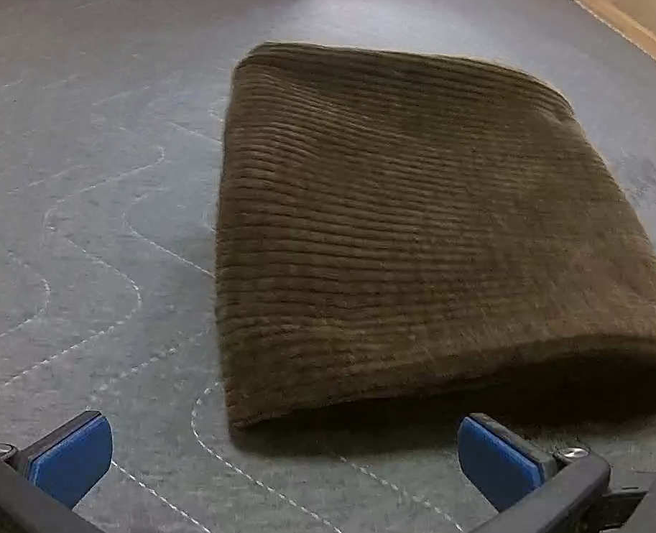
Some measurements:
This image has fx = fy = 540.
Guess how far the spot at (151, 217) is from the lens. Use a full sentence.
The spot at (151, 217) is at a depth of 0.245 m.
Between the spot at (236, 427) and the spot at (65, 192), what's the distance? Use a full sentence.
Between the spot at (236, 427) and the spot at (65, 192), the distance is 0.160 m.
Need depth of the spot at (46, 176) from the camera. Use a full sentence.
The spot at (46, 176) sits 0.256 m from the camera.
Judging by depth only, is the spot at (428, 6) nearer to the viewer than the spot at (22, 372)? Reply YES or NO.
NO
What's the distance to the spot at (65, 192) from the camera position? Use a full sentence.
The range from the camera to the spot at (65, 192) is 0.249 m.
How far back from the lens is the spot at (236, 427)? Use a full sentence.
The spot at (236, 427) appears at a camera distance of 0.171 m.
Looking at this photo, what's the depth of the spot at (427, 455)? Use a full sentence.
The spot at (427, 455) has a depth from the camera of 0.175 m.
Between the spot at (46, 176) and the spot at (22, 372), how far is it? Use a full sentence.
A straight line from the spot at (22, 372) to the spot at (46, 176) would be 0.130 m long.
